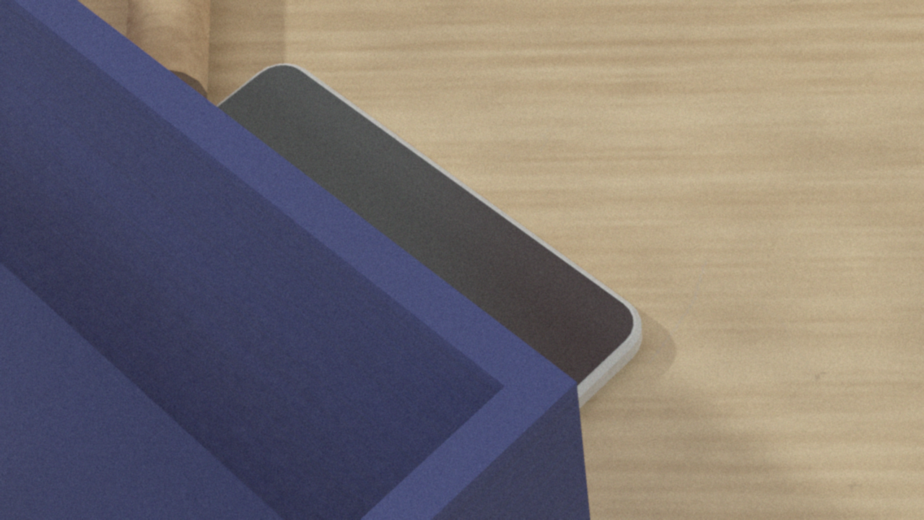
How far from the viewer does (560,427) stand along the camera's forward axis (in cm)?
27.9

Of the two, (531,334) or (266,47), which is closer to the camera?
(531,334)

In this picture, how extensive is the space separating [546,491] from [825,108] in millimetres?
259

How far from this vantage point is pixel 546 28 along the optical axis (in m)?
0.549

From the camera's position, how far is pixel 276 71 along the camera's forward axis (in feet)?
1.767

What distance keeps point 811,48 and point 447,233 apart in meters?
0.125

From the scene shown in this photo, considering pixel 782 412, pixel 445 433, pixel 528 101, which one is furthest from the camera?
pixel 528 101

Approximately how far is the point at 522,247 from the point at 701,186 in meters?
0.056

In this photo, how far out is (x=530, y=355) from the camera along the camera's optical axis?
10.96 inches

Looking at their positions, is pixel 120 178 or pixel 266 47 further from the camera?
pixel 266 47

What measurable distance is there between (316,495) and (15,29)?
12.8 centimetres

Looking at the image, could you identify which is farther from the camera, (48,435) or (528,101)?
(528,101)

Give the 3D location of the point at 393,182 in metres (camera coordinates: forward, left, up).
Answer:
(0.509, 0.019, 0.022)

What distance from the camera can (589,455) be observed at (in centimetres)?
46.1

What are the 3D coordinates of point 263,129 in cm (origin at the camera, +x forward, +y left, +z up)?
(52.6, 5.7, 3.8)

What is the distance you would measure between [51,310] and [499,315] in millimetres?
125

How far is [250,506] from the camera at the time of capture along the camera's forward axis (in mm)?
459

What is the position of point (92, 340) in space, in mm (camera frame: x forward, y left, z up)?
(488, 99, -22)

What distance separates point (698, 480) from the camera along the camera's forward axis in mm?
454

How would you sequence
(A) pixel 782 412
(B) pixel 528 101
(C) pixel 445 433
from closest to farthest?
(C) pixel 445 433 < (A) pixel 782 412 < (B) pixel 528 101

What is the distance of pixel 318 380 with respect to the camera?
1.148ft

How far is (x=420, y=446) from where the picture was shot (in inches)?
12.93

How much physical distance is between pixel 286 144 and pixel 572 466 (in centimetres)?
24.9
